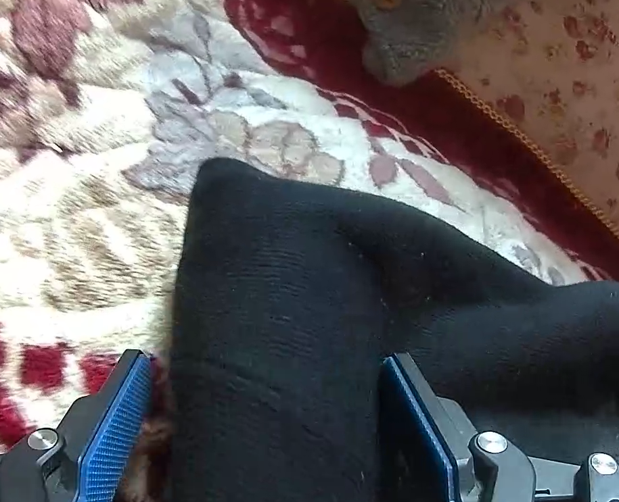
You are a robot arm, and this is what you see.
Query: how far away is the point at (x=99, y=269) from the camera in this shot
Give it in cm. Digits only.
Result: 15.9
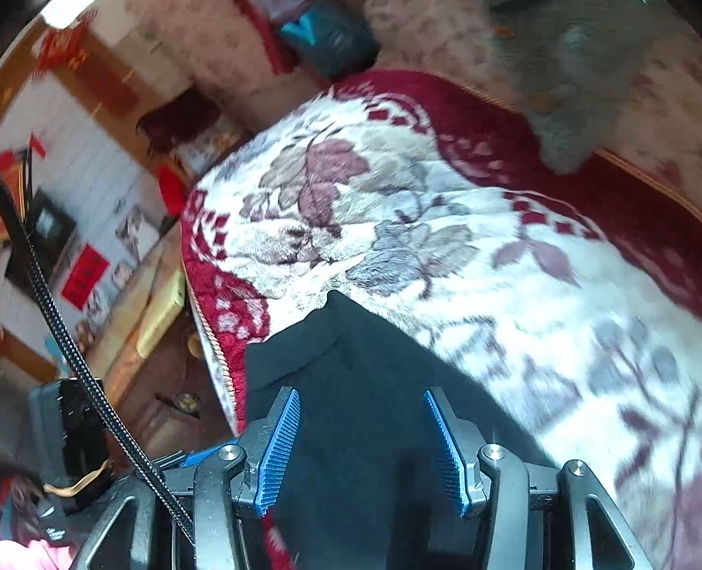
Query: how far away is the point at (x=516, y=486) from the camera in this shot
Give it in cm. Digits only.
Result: 5.4
